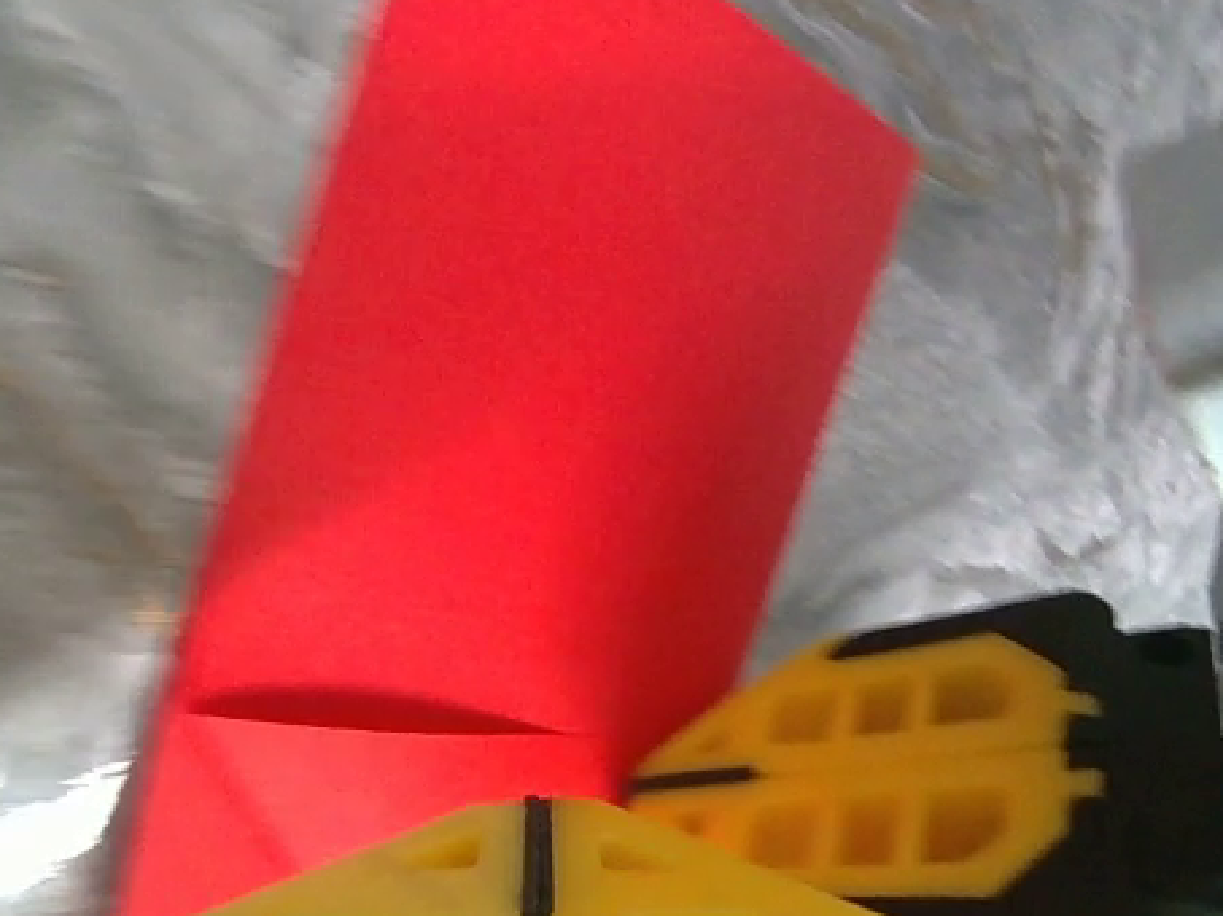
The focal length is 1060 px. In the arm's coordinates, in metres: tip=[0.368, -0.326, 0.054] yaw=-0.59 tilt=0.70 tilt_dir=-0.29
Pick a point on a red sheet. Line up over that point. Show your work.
Red sheet: at (602, 224)
Where the gripper would land: (329, 699)
Offset right in the image ≈ 0.040 m
Offset up in the image ≈ 0.052 m
Image right, in the arm's axes = (cos(yaw), sin(yaw)) = (cos(-0.59), sin(-0.59)) = (0.831, -0.556)
Image up, in the arm's axes = (-sin(yaw), cos(yaw)) = (0.556, 0.831)
Move = offset right * image right + offset up * image up = 0.040 * (0.831, -0.556) + 0.052 * (0.556, 0.831) = (0.062, 0.021) m
Target = tip + move = (0.368, -0.326) + (0.062, 0.021) = (0.430, -0.305) m
Distance to move = sqrt(0.062^2 + 0.021^2) = 0.065 m
Lined up already (within 0.02 m)? 0.065 >= 0.02, so no
